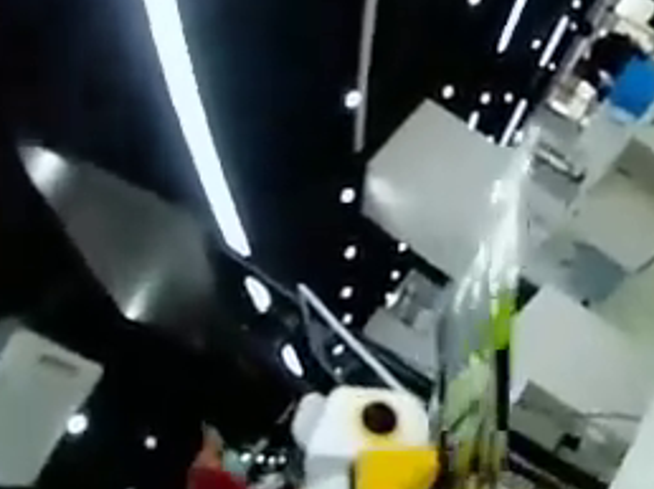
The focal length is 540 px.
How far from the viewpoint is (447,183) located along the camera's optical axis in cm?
473.9

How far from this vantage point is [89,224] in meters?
0.759

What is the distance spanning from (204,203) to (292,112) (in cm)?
93.4

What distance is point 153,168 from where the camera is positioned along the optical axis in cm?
297.6

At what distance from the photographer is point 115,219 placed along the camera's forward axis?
27.27 inches

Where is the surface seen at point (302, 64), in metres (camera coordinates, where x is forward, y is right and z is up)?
(3.510, -0.214, 1.214)

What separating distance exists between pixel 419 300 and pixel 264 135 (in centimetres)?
289.2

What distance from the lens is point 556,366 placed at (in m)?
1.853

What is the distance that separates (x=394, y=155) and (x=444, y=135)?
0.530 meters

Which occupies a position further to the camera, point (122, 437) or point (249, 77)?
point (122, 437)

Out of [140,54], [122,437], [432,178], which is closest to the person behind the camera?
[140,54]

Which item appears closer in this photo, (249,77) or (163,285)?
(163,285)

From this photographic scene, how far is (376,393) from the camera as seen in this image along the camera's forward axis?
0.301m

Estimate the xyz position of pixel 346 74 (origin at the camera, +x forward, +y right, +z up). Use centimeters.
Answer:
(397.1, 9.8, 129.9)

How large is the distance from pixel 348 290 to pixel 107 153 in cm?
397.0

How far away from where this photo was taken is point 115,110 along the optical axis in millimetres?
2510

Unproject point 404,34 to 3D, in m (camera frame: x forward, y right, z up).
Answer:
(4.176, 0.563, 1.757)

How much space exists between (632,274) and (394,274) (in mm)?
2867

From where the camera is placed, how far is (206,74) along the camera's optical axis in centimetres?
293.5

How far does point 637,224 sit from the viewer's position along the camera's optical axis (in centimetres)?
327.5

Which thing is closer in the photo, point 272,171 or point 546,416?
point 546,416

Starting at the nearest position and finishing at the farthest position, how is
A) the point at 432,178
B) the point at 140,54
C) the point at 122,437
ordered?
the point at 140,54 < the point at 122,437 < the point at 432,178

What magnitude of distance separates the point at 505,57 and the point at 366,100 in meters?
2.152
